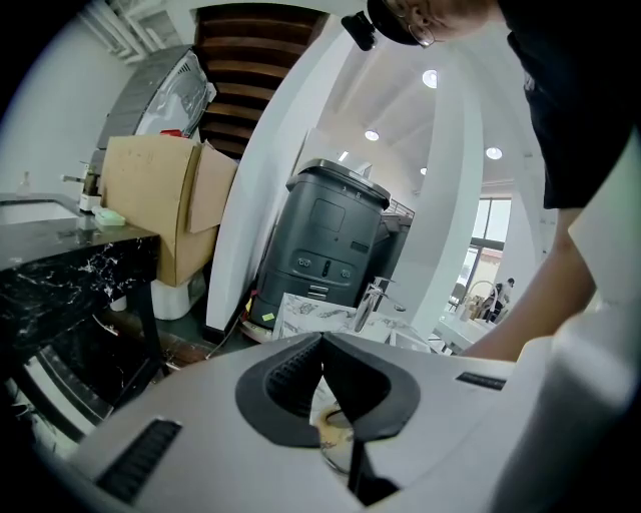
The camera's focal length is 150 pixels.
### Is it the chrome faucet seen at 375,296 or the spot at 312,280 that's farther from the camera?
The spot at 312,280

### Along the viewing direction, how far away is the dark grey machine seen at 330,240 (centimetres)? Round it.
73 cm

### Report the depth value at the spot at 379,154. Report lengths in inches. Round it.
174 in

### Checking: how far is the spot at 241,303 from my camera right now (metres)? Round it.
0.92 m

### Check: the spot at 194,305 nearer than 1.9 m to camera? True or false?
True

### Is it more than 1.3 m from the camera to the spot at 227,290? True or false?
False

